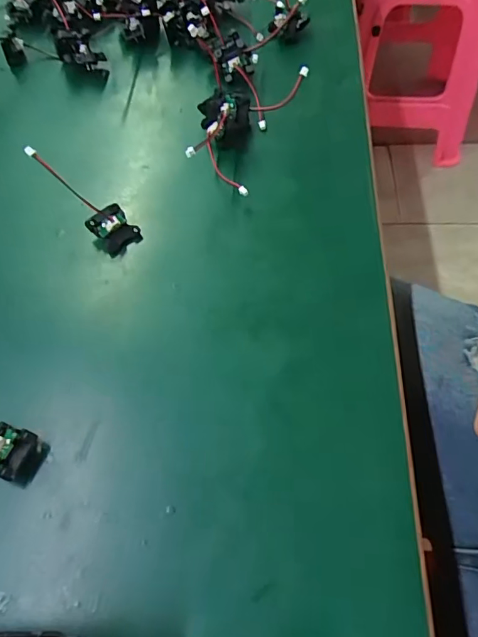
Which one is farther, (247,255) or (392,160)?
(392,160)

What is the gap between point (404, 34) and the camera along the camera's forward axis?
4.398 ft

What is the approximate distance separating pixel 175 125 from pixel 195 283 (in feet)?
0.41

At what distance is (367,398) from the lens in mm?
214

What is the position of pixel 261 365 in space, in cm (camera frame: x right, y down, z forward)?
(1.1, 2.2, 22.7)

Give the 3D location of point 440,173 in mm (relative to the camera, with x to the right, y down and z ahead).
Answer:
(542, -390, 1276)

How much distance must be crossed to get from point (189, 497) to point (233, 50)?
28.1 centimetres

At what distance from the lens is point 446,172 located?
4.190 ft

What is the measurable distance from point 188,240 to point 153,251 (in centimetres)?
2.1

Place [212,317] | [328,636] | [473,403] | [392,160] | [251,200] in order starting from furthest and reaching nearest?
[392,160] → [473,403] → [251,200] → [212,317] → [328,636]

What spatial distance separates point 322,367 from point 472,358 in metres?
0.16

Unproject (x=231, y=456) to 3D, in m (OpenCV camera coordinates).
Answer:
(-0.003, 0.060, 0.206)

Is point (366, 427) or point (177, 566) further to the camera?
point (366, 427)

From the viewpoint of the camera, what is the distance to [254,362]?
22.8 centimetres

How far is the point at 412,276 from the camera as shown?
3.709 ft

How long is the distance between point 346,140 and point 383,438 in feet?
0.63

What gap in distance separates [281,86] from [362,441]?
0.25 metres

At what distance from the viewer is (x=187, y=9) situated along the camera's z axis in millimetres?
342

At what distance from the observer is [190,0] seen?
34.4 centimetres

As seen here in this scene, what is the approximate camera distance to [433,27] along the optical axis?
1.30 meters

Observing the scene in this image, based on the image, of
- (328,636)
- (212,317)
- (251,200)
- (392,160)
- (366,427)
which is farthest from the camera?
(392,160)

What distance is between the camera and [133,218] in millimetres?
270
